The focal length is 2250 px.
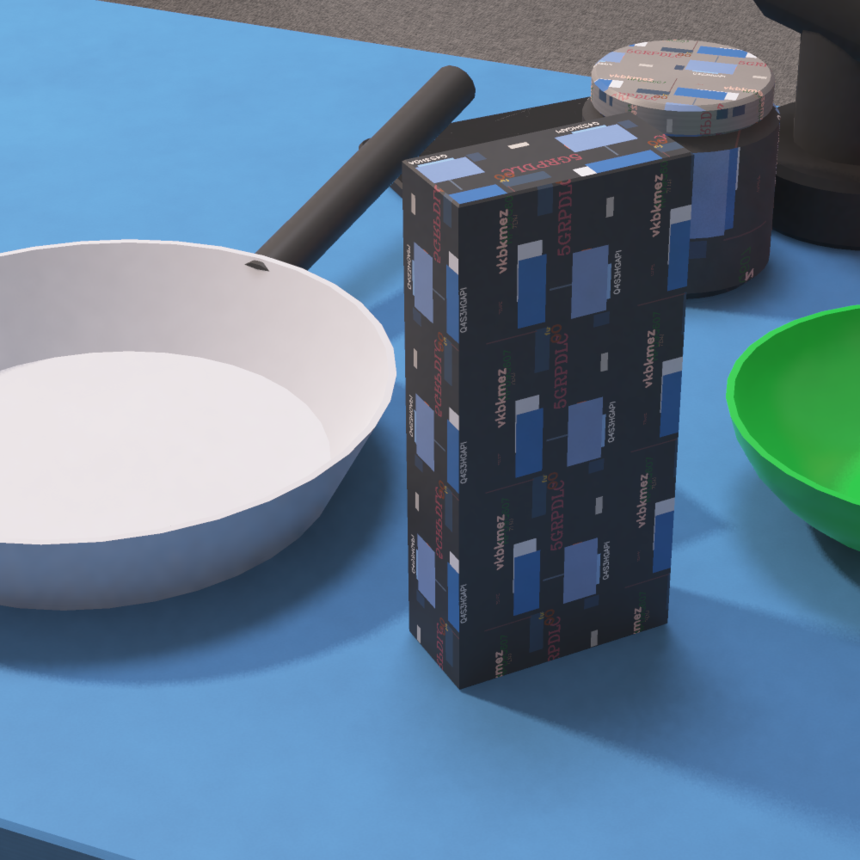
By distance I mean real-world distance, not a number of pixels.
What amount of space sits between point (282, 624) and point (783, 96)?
2.301 meters

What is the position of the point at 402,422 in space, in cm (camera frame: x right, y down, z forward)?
(-1.1, -0.3, 93.5)

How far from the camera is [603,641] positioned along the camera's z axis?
0.799m

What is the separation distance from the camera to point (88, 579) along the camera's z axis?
802mm

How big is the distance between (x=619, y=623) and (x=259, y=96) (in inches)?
20.95

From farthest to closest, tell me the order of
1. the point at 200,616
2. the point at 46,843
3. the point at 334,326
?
the point at 334,326 → the point at 200,616 → the point at 46,843

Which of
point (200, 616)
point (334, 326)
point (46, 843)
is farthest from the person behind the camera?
point (334, 326)

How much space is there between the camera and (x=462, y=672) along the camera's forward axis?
0.774 m

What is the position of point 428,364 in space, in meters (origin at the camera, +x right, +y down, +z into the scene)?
(0.000, -0.021, 0.733)

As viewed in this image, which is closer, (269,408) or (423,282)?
(423,282)

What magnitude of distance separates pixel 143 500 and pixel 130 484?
14 millimetres

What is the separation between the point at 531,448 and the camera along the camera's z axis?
2.434 feet

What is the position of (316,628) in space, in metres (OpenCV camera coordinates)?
(-0.041, 0.072, 0.811)

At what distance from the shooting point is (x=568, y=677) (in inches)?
30.88

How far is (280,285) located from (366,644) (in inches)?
8.43

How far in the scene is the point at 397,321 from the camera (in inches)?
39.84

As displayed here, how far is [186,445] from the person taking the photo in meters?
0.912

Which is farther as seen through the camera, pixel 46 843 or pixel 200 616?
pixel 200 616

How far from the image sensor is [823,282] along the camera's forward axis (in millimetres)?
1041

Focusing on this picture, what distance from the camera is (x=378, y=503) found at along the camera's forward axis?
0.882 metres

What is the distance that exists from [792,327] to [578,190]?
0.228 meters

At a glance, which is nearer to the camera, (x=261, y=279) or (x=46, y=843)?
(x=46, y=843)

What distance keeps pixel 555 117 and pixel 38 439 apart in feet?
1.288
